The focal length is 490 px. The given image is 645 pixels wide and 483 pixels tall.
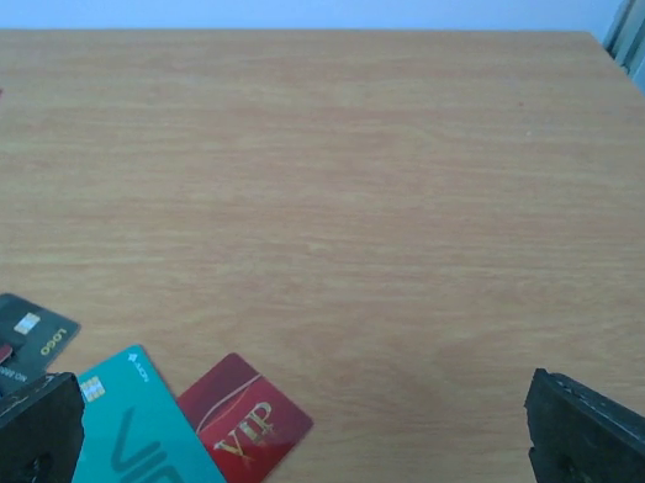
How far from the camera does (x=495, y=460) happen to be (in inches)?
8.10

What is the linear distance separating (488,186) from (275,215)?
0.142 m

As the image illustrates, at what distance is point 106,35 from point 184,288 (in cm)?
34.4

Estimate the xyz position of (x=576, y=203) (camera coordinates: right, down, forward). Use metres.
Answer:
(0.162, -0.024, 0.316)

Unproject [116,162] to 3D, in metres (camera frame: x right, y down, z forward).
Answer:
(-0.145, -0.056, 0.332)

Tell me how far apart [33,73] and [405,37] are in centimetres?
34.8

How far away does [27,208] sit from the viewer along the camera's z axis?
29.9 cm

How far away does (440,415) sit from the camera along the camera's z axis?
8.58 inches

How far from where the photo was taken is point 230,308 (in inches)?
9.93

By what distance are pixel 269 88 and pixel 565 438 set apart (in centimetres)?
37.0

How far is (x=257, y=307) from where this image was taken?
0.254m

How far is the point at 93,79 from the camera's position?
1.345 feet

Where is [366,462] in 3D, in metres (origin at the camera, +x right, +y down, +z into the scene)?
(0.018, 0.092, 0.203)

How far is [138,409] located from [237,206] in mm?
137

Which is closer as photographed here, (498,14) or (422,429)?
(422,429)

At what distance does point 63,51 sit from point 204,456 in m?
0.417

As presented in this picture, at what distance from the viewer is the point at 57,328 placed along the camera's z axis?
0.240m

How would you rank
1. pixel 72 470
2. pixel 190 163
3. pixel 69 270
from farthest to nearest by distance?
pixel 190 163 → pixel 69 270 → pixel 72 470

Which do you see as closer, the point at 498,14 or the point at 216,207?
the point at 216,207

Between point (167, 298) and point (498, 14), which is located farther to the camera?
point (498, 14)

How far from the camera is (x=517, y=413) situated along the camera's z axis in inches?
8.66

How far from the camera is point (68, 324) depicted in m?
0.242

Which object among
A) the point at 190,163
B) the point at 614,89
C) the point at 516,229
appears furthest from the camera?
the point at 614,89
